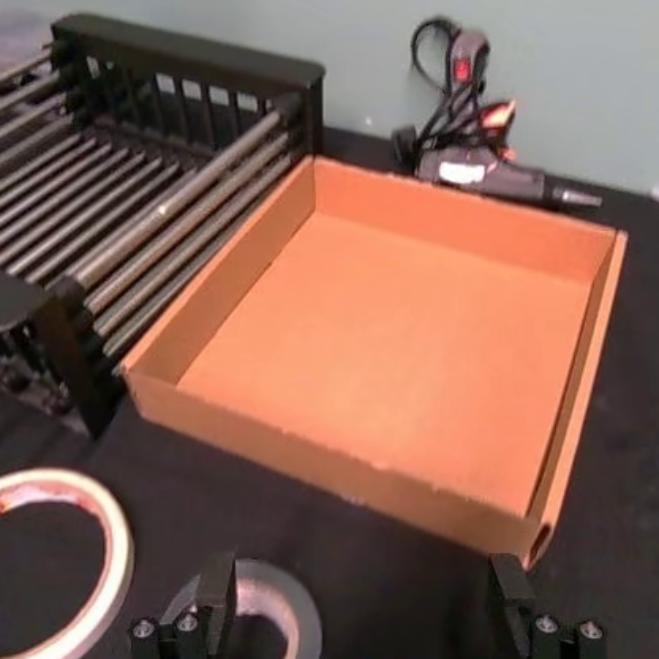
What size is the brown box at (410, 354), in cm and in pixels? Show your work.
Actual size ≈ 20.1 cm
Edge pixels: (182, 295), (586, 400)
Size in the image = sqrt((586 - 182)^2 + (400 - 295)^2) = 417 px
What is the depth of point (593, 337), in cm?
29.8
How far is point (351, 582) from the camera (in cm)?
25.9
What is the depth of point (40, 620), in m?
0.250
